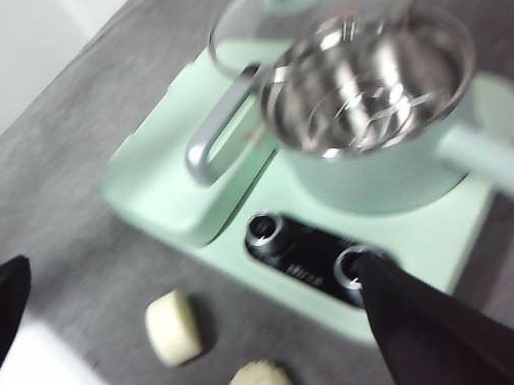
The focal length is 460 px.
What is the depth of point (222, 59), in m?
0.546
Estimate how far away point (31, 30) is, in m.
1.554
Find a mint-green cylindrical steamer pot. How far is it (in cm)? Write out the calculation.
Location: (367, 102)
Endpoints: (372, 23), (398, 209)
Apparent size = sqrt((398 - 372)^2 + (209 - 23)^2) = 188 px
True size: about 14.8 cm
Distance from the camera = focal length * true size / apparent size = 460 * 14.8 / 188 = 36.2 cm
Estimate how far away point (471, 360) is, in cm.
7.9
